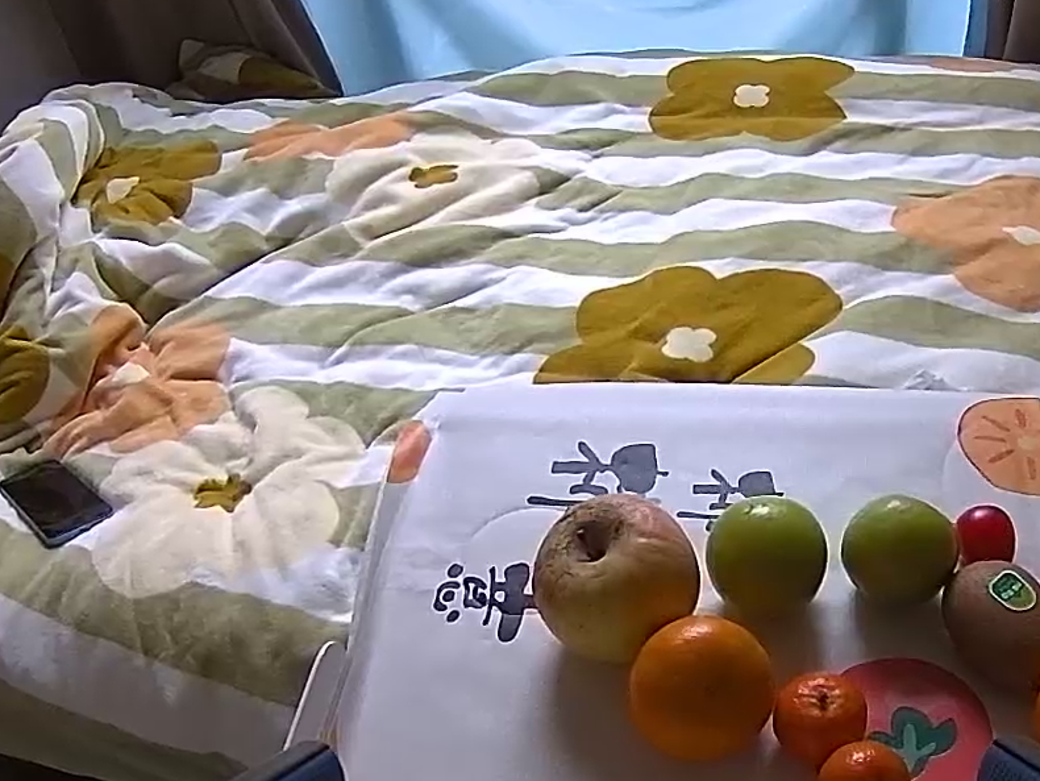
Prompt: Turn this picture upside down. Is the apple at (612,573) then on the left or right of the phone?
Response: left

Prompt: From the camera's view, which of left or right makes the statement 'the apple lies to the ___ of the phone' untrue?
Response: left

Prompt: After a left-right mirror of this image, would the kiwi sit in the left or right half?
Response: left

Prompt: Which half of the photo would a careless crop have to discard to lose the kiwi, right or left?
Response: right

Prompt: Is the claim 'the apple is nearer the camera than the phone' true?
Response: yes

